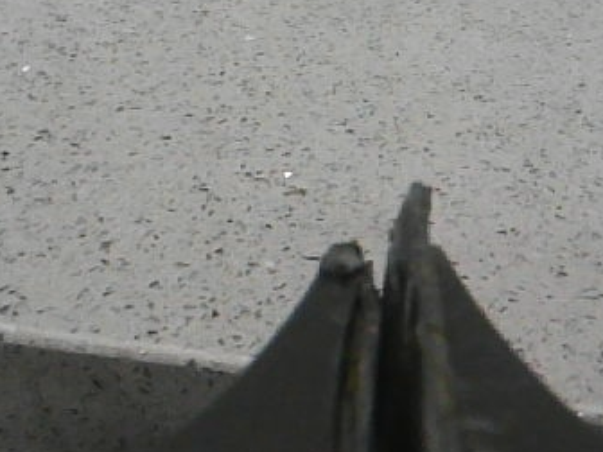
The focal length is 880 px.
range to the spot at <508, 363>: 8.8 cm
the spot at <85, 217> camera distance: 23.0 cm
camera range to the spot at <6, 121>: 26.5 cm
